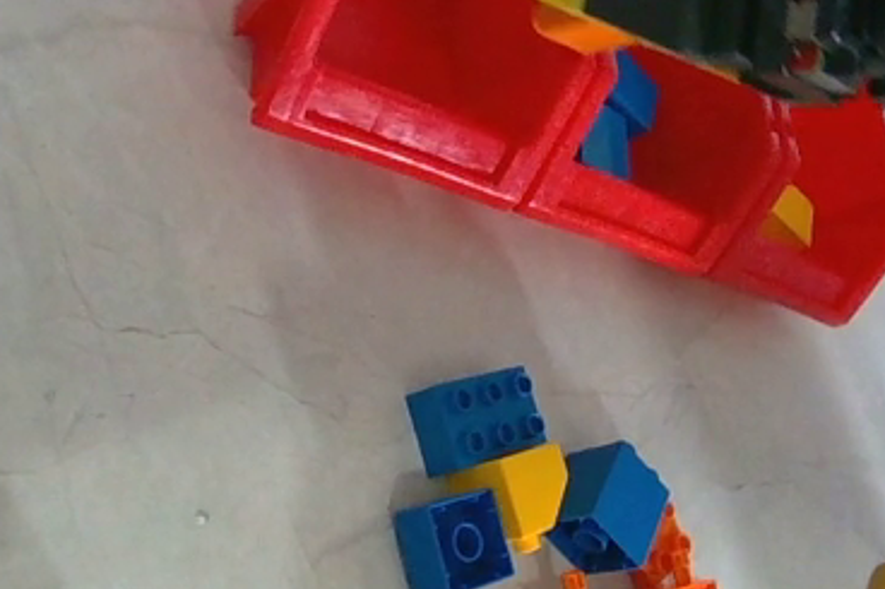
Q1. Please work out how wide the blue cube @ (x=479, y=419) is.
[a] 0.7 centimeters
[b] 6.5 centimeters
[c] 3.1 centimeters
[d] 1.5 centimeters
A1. [c]

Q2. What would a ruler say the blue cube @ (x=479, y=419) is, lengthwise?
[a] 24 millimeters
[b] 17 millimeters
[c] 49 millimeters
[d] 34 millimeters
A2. [c]

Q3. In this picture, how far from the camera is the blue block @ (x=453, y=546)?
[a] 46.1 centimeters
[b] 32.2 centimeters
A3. [b]

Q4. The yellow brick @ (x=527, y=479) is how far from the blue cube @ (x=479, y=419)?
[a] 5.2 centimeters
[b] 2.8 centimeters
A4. [b]

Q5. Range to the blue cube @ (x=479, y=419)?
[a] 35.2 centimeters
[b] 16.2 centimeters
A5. [a]

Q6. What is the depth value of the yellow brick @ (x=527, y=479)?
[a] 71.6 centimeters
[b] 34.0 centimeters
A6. [b]

